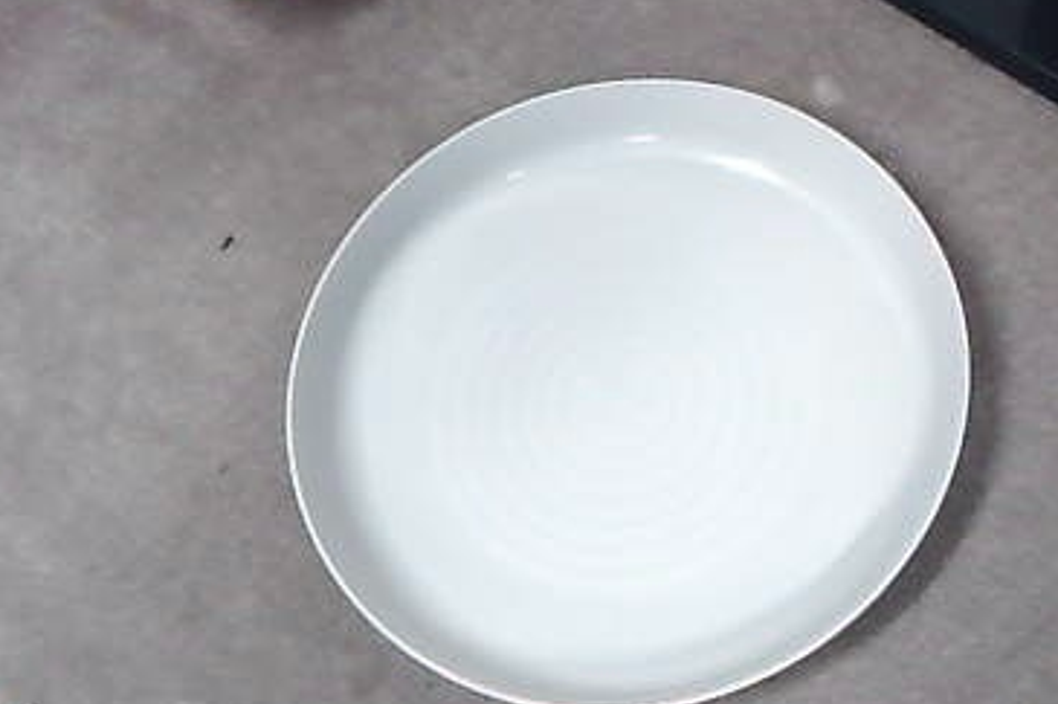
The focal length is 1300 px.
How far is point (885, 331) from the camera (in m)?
0.356
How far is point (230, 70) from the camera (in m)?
0.439
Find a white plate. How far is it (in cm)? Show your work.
Pixel: (630, 409)
Opposite edges: (291, 396), (966, 396)
Apparent size = 966 - 291 = 675 px
Actual size ≈ 18.5 cm
Distance from the camera = focal length · actual size / apparent size = 1300 · 18.5 / 675 = 35.6 cm
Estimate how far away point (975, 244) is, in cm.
36.3
